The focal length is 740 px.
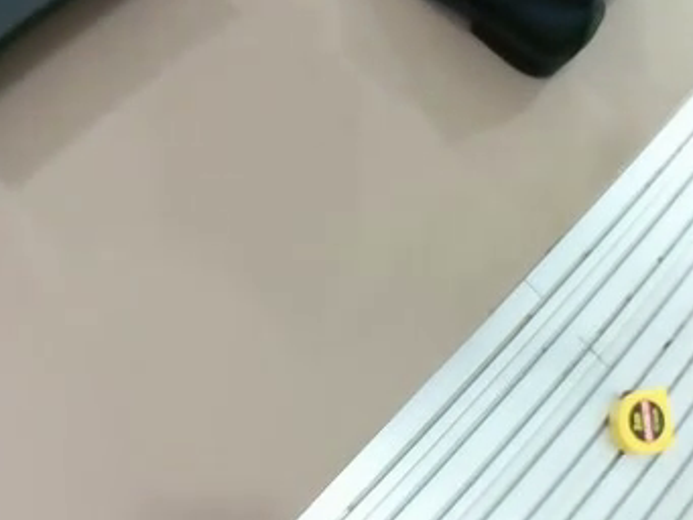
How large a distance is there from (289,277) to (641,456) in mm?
390

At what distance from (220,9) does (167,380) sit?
0.28 meters

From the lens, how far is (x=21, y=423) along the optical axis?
16.97 inches

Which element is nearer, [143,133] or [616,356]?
[143,133]

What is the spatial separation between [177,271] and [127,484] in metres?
0.14

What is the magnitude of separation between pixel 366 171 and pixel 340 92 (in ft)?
0.21

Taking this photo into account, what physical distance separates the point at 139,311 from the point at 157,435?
8.1cm

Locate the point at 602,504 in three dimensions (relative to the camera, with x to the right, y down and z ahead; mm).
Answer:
(236, 220, 623)

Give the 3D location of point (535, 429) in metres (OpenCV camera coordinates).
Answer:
(0.169, 0.149, 0.633)

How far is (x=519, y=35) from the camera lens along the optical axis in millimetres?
525

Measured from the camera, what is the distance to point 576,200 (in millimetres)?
546

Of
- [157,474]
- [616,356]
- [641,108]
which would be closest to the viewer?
[157,474]

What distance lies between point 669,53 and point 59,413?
22.75 inches

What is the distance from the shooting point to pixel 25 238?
466mm

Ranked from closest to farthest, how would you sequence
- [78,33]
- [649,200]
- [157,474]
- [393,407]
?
[157,474]
[393,407]
[78,33]
[649,200]

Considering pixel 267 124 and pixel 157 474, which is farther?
pixel 267 124

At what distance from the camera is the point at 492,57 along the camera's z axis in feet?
1.87

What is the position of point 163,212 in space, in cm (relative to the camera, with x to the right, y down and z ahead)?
(-12.2, -3.4, 48.7)

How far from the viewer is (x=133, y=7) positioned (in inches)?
20.84

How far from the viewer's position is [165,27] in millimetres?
528

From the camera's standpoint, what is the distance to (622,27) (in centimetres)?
60.8

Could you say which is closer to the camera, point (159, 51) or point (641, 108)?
point (159, 51)

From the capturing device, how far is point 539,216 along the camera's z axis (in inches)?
21.09
